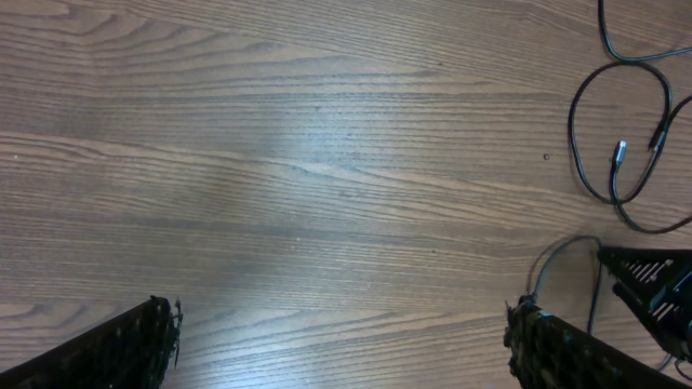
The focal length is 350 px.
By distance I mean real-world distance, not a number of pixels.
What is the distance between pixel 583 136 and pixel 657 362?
1.151 feet

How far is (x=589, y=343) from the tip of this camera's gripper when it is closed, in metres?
0.06

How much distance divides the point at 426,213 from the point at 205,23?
311mm

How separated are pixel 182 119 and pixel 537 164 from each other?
0.42 metres

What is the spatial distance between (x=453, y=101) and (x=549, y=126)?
5.37 inches

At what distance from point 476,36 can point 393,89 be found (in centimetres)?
12.3

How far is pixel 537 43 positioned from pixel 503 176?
0.17 m

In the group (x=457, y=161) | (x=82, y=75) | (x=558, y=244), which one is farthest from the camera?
(x=558, y=244)

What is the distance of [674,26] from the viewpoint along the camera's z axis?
47.1cm

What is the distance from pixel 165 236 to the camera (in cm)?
35.4

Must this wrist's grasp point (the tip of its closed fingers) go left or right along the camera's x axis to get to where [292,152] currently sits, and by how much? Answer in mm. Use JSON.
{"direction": "left", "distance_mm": 57}

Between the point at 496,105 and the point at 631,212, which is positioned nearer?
the point at 496,105

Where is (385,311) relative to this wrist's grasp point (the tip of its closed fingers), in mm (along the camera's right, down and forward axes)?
(45, 102, 314)

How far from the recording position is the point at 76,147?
0.33 meters

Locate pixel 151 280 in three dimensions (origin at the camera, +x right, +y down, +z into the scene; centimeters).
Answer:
(-19.8, 8.7, 35.4)

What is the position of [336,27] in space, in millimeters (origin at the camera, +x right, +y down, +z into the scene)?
(-11, -181, 377)

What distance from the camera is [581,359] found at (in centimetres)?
7.0

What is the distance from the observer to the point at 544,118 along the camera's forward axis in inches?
17.23

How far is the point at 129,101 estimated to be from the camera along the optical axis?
0.34 metres

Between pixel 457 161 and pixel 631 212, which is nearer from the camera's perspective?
pixel 457 161

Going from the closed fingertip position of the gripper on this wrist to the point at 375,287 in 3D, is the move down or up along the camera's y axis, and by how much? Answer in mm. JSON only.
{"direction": "down", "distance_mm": 73}

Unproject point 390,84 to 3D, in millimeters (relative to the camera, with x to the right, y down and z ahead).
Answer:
(49, -124, 393)

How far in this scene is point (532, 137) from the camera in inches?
17.15

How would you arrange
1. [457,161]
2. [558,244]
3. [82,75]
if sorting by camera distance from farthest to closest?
[558,244] > [457,161] > [82,75]

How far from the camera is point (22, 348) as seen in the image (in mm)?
334

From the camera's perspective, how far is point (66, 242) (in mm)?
336

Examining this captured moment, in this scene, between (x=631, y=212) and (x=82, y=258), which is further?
(x=631, y=212)
